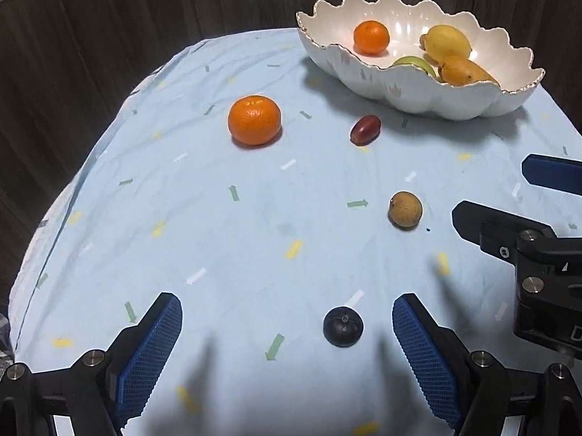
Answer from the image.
Ranking the orange at (255, 117) and the small dark round fruit at (343, 326) by depth, the farther comes out as the orange.
In reality, the orange at (255, 117) is 4 cm wide.
